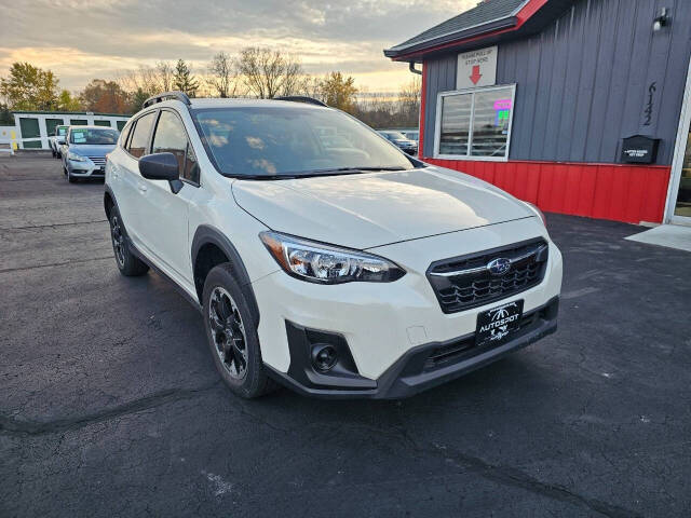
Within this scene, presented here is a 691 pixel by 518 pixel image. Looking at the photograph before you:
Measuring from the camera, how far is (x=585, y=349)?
3.28 metres

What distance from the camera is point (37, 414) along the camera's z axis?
2557mm

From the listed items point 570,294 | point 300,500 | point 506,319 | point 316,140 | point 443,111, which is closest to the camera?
point 300,500

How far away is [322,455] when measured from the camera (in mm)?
2223

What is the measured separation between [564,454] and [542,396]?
52cm

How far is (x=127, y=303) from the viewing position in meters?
4.25

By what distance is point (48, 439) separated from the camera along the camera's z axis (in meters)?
2.35

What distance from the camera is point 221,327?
2.72 m

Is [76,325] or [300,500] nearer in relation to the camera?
[300,500]

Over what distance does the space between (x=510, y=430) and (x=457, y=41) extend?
8882 millimetres

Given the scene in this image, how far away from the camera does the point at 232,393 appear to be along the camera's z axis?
8.99 feet

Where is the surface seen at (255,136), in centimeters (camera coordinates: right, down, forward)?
(-62, -84, 315)

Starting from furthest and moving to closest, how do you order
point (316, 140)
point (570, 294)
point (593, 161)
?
point (593, 161) → point (570, 294) → point (316, 140)

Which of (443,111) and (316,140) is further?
(443,111)

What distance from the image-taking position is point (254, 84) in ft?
191

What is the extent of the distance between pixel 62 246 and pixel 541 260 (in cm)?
640

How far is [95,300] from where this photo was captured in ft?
14.3

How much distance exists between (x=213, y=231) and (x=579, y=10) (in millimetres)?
8160

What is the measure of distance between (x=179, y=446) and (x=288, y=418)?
0.56 meters

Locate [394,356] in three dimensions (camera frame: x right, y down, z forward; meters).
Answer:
(0.21, 0.43, 2.02)

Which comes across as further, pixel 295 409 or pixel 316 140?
pixel 316 140

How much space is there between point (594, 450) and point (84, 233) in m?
7.51

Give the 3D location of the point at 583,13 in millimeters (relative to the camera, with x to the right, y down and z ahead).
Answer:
(4018, -4146, 7781)
